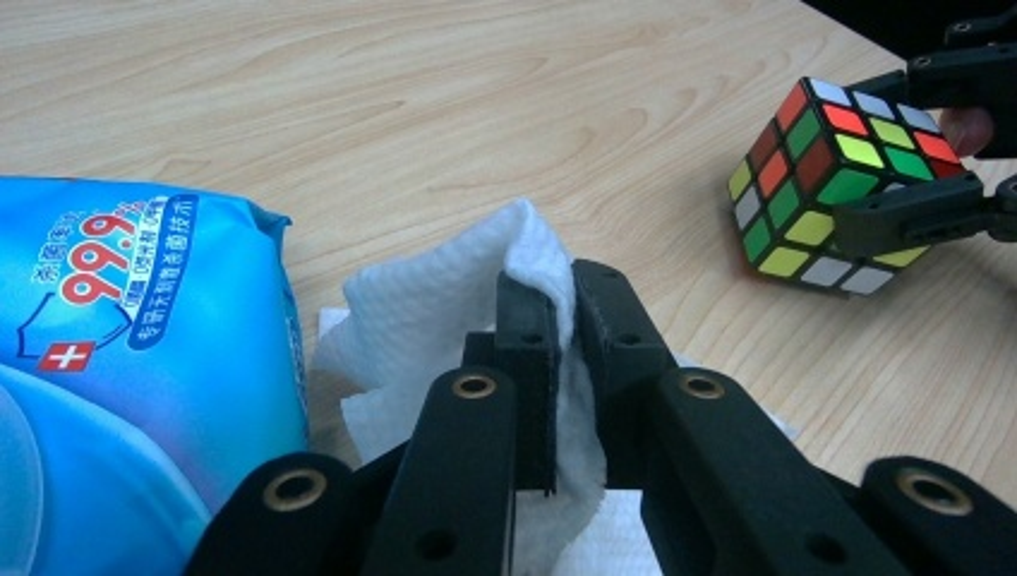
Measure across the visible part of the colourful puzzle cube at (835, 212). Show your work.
Physical size: about 7.3 cm
Edge pixels: (815, 283), (869, 96)
Size in pixels = sqrt((869 - 815)^2 + (283 - 96)^2) = 195 px
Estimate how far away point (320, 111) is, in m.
0.237
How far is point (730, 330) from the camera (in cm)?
20.3
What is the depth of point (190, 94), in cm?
22.8
